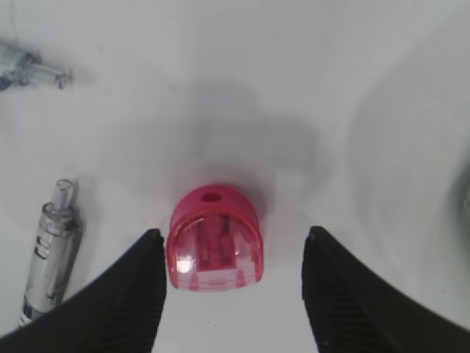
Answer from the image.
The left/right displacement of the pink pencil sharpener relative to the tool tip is 0.7 centimeters left.
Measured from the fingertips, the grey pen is 7.2 centimeters away.
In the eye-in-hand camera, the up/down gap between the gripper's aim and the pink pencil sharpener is 0.7 centimeters down.
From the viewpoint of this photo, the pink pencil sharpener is 13.3 centimeters away.
